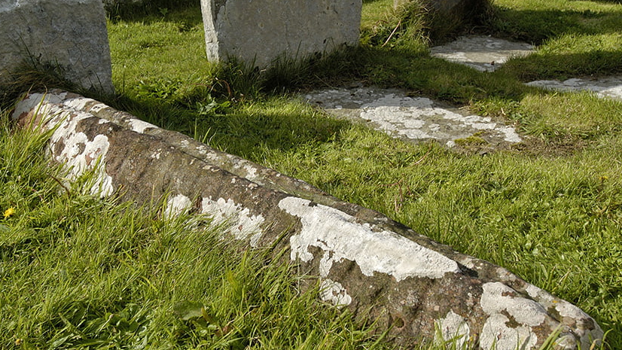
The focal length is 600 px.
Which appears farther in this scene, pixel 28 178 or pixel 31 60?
pixel 31 60

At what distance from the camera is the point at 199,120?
4.25m

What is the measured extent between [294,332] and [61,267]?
3.12ft

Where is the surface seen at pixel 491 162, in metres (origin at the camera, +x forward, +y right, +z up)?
(3.64, 1.07, 0.07)

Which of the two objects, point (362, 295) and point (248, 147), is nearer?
point (362, 295)

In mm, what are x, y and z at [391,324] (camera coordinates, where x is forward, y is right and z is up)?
(1838, 246, -457)

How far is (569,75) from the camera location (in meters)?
5.56

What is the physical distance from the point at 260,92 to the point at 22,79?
79.7 inches

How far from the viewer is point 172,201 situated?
246cm

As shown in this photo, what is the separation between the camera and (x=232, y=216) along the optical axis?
2.28m

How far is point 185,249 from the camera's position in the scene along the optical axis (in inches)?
87.0

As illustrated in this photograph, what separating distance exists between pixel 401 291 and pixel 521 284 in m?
0.35

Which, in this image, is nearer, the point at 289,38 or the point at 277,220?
the point at 277,220

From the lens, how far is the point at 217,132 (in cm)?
400

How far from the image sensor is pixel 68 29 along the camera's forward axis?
3.56 m

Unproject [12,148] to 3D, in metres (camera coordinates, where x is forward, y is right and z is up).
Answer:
(3.00, -1.54, 0.14)

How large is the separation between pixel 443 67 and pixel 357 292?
4.04 meters

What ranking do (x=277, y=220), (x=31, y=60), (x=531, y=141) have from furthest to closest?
(x=531, y=141) > (x=31, y=60) > (x=277, y=220)

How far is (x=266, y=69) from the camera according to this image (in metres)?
5.21

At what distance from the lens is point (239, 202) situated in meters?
2.31

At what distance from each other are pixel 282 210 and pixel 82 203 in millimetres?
1006

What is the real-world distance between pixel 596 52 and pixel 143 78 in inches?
168

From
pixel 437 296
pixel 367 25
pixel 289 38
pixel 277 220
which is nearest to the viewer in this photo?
pixel 437 296
